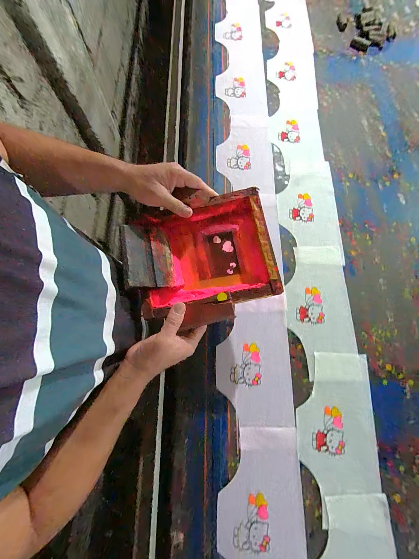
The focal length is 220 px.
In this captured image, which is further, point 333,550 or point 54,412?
point 333,550

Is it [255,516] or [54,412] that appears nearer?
[54,412]

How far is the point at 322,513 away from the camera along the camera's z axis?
15.47 inches

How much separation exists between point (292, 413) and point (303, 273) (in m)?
0.301

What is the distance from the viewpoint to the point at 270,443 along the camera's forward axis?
16.79 inches

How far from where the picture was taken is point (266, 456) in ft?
1.381

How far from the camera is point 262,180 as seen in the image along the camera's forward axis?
58.3 cm

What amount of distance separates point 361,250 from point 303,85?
1.828 feet

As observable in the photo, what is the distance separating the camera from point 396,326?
19.49 inches

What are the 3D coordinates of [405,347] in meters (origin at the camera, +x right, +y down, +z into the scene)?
(0.434, 0.152, 0.479)

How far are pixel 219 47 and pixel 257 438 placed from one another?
3.858ft

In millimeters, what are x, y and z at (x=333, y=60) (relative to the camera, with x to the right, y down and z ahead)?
(416, -731, 721)

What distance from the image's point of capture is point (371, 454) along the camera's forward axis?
1.369 feet

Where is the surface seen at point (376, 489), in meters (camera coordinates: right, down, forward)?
(0.311, 0.391, 0.402)

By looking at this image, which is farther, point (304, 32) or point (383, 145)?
point (304, 32)

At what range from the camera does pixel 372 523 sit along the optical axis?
1.269 ft

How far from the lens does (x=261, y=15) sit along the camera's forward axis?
79.5 centimetres

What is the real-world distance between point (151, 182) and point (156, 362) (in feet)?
0.956

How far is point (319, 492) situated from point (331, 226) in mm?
566

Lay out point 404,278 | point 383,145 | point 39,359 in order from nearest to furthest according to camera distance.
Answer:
point 39,359 < point 404,278 < point 383,145

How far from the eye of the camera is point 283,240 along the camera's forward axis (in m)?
0.545

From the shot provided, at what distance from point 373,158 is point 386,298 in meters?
0.398

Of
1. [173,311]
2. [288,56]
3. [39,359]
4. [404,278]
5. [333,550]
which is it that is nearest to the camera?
[39,359]
